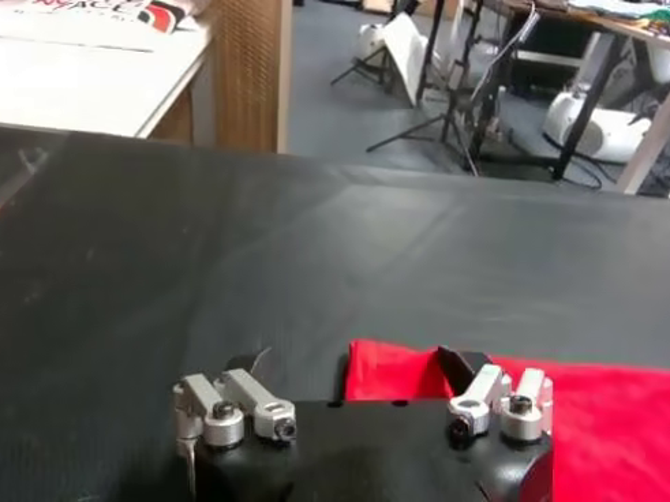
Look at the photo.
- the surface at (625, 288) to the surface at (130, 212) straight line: 34.3 centimetres
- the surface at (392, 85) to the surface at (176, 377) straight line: 322.8 centimetres
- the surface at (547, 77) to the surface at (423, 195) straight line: 376.4 centimetres
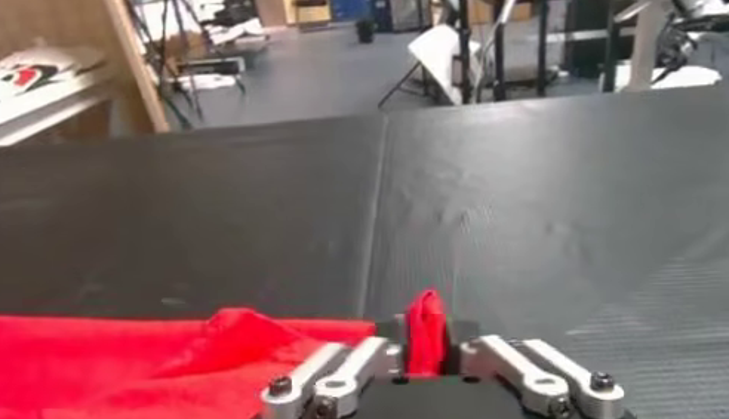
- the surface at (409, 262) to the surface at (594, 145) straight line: 20.8 centimetres
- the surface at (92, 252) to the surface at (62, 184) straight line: 16.1 centimetres
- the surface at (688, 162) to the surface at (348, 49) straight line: 528.2 centimetres
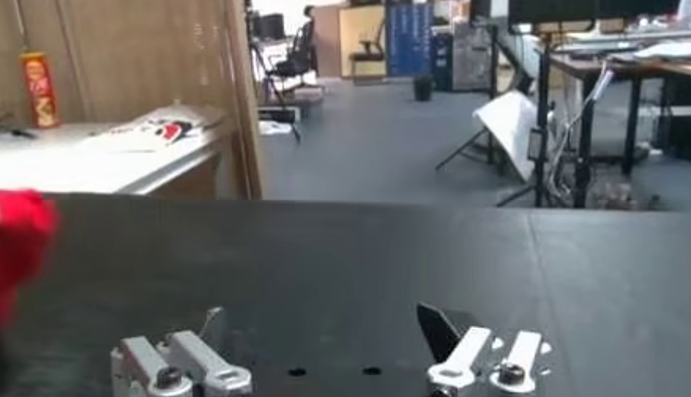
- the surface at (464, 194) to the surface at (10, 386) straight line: 283.2 centimetres
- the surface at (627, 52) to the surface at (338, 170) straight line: 190.5 centimetres
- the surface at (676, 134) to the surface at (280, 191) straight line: 259.5 centimetres
